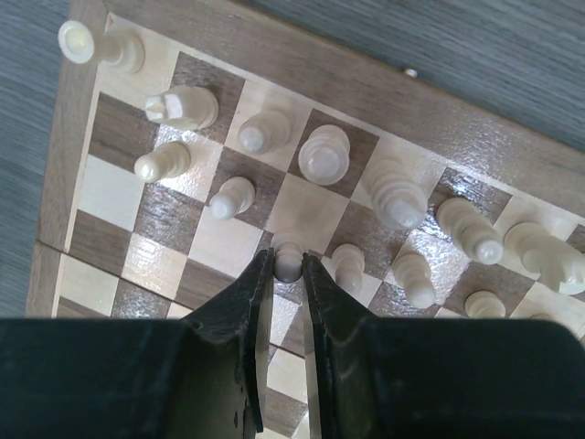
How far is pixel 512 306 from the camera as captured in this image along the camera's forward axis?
165 millimetres

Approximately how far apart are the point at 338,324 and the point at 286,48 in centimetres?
11.4

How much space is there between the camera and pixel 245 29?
14.3 cm

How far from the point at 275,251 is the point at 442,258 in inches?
3.00

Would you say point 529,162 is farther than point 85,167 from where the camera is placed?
No

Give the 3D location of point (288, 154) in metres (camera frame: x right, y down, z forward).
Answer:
(-0.002, -0.028, 0.157)

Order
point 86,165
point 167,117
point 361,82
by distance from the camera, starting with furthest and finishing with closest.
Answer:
point 86,165
point 361,82
point 167,117

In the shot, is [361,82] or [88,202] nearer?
[361,82]

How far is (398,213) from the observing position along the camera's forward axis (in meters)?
0.103

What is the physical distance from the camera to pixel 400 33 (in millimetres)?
158

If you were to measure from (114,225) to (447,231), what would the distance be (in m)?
0.157

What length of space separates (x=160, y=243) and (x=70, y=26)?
9.8cm

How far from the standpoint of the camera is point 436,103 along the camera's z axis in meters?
0.142

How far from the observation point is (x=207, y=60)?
14.9cm

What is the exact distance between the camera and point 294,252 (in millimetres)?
143

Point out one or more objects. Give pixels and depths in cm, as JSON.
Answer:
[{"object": "board", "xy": [78, 137], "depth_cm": 16.7}, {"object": "pale pawn", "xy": [290, 251], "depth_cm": 14.3}]

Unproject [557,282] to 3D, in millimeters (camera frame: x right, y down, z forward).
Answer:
(91, 22, 123)

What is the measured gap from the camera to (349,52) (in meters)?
0.141
